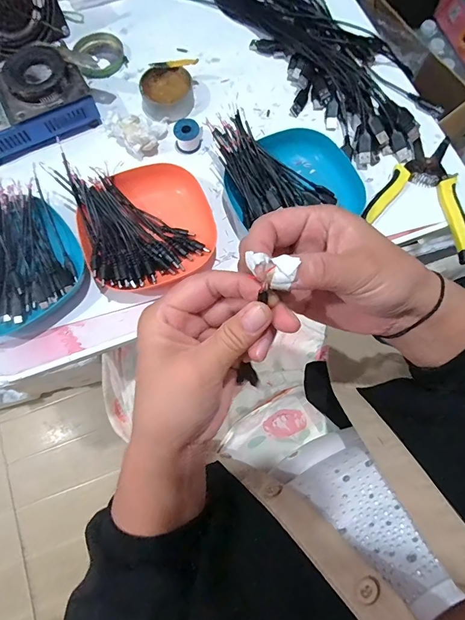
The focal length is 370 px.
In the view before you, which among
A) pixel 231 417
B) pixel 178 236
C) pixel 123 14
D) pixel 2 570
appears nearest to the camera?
pixel 178 236

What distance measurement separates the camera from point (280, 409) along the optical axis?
40.3 cm

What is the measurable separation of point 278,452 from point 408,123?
1.314 feet

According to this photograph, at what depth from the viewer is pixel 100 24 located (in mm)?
507

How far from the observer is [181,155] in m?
0.453

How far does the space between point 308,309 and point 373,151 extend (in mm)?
272

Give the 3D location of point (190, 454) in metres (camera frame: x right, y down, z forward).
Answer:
(-0.027, 0.094, 0.241)

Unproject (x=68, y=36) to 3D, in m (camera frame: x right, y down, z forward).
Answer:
(-0.222, -0.370, 0.503)

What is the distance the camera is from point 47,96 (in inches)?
16.97

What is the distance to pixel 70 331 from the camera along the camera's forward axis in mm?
387

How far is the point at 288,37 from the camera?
0.478 metres

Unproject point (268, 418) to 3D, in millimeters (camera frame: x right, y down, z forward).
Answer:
(39, 117, 399)

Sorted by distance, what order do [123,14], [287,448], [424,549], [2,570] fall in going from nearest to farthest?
[424,549], [287,448], [123,14], [2,570]

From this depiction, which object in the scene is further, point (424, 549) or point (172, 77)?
point (172, 77)

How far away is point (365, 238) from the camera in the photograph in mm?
226

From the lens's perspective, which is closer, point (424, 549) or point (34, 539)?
point (424, 549)

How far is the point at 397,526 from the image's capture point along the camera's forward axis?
0.708ft

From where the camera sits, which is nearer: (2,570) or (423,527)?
(423,527)

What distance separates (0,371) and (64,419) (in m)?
0.538

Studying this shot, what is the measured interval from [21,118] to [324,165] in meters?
0.347

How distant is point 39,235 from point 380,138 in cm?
40.0

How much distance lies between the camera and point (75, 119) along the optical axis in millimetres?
447

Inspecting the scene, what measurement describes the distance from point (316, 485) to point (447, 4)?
3.536 ft
